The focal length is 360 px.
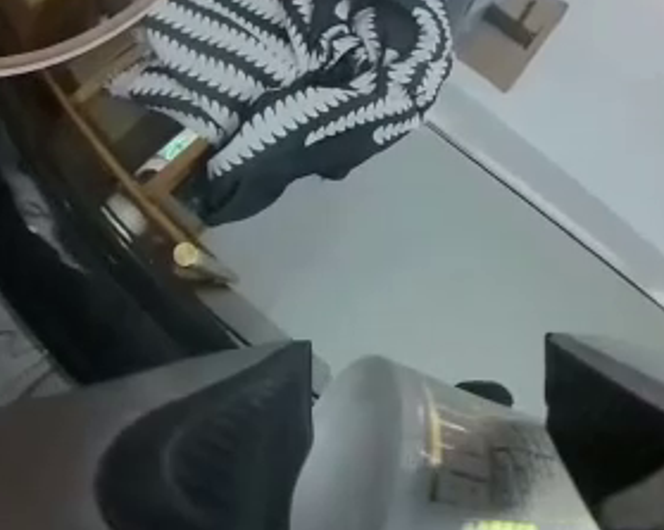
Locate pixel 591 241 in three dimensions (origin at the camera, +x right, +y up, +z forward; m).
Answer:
(0.885, 0.037, 1.049)

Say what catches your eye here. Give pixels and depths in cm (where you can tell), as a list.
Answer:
- cloudy white round container [450, 512]
- black-and-white leafy cloth [293, 62]: 56.8 cm

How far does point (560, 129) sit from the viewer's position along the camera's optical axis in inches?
34.97

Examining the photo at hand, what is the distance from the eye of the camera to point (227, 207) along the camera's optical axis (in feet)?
1.943

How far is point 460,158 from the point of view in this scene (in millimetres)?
1112

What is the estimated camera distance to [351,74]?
0.555 m

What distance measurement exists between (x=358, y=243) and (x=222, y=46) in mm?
677

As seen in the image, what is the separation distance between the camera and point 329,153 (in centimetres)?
60.1

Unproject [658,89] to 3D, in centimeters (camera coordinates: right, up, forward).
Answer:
(126.1, 62.7, 91.0)

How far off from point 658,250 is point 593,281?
0.255 meters

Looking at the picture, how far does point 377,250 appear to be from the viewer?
3.525 ft

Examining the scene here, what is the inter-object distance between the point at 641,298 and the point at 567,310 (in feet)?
1.166

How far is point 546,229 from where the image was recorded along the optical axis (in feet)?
3.571

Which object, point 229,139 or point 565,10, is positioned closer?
point 229,139

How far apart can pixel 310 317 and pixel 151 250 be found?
2.085 feet

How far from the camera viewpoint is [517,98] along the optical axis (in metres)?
0.897

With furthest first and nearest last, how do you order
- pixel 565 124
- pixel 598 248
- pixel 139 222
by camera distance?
pixel 598 248 → pixel 565 124 → pixel 139 222

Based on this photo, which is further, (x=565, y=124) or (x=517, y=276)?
(x=517, y=276)
